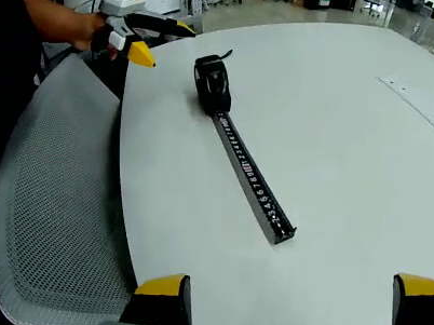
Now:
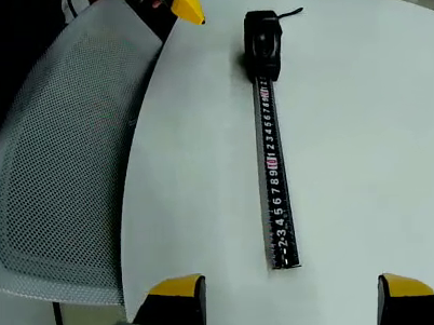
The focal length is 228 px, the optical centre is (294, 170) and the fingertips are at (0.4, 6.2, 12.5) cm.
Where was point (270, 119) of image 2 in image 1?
[235, 138]
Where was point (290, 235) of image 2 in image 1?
[280, 212]
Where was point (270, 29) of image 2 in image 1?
[218, 69]
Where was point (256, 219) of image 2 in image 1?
[248, 215]
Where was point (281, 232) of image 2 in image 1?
[271, 212]
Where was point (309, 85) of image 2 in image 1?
[257, 109]
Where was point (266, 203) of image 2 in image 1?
[253, 197]
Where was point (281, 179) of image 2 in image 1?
[258, 176]
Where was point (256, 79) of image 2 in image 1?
[214, 113]
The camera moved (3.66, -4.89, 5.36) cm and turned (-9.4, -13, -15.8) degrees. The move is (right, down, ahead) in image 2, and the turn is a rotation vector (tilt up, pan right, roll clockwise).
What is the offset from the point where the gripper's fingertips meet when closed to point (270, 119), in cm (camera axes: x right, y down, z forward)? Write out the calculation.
Match in image 1: (235, 138)
Lens distortion: small
Corrected for the turn = (235, 138) rotated by (9.4, 13, 15.8) degrees = (302, 92)
Disparity in x = 302 − 270 = 32 px
Pixels from centre = 302 − 294 = 8 px
Depth = (focal length × move right − pixels from centre × move ahead) ÷ disparity = (228 × 3.66 − 8 × 5.36) ÷ 32 = (834.48 − 42.88) ÷ 32 = 791.6 ÷ 32 = 24.7 cm
Right of the camera ≈ -2.6 cm
Down from the camera ≈ -5.7 cm
From the fingertips = (right, down, depth) − fingertips = (-2.6, -5.7, 24.7) − (0.4, 6.2, 12.5) = (-3.0, -11.9, 12.2) cm
Would closing now pinch that exact spot? no
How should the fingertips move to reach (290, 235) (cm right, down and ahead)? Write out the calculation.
Match in image 1: (280, 212)
Lens distortion: small
Corrected for the turn = (280, 212) rotated by (9.4, 13, 15.8) degrees = (326, 176)
Disparity in y = 176 − 235 = -59 px
Pixels from centre = 176 − 170 = 6 px
Depth = (focal length × move down − pixels from centre × move ahead) ÷ disparity = (228 × (-4.89) − 6 × 5.36) ÷ (-59) = (-1114.92 − 32.16) ÷ (-59) = -1147.08 ÷ (-59) = 19.4 cm
Right of the camera = (x − centre x) × depth ÷ focal length = (290 − 294) × 19.4 ÷ 228 = -0.3 cm
Down from the camera = (y − centre y) × depth ÷ focal length = (235 − 170) × 19.4 ÷ 228 = 5.5 cm
From the fingertips = (right, down, depth) − fingertips = (-0.3, 5.5, 19.4) − (0.4, 6.2, 12.5) = (-0.7, -0.7, 6.9) cm
Would closing now pinch that exact spot? no
